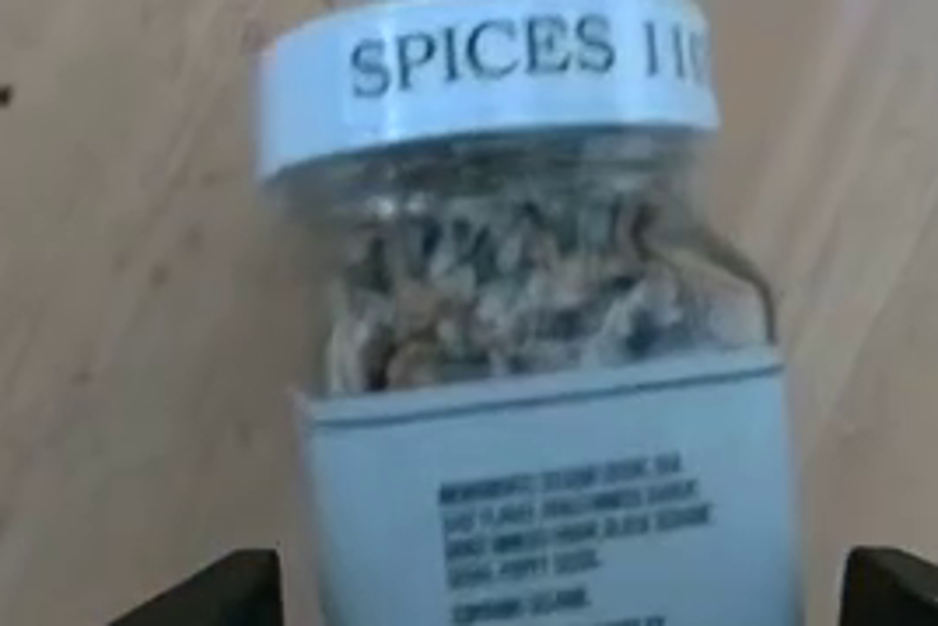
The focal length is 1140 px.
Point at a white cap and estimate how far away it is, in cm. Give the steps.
Position in the image: (526, 54)
Edges: (262, 95), (704, 46)
Size in pixels = sqrt((704 - 262)**2 + (95 - 46)**2) = 445 px
Actual size ~ 3.8 cm
Depth = focal length * actual size / size in pixels = 1140 * 3.8 / 445 = 9.7 cm
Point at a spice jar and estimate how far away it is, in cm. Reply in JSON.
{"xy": [488, 117], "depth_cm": 9.0}
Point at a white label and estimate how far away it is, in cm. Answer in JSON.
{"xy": [558, 512], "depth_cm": 9.0}
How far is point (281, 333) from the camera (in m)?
0.131
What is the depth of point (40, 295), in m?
0.126
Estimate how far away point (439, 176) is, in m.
0.091
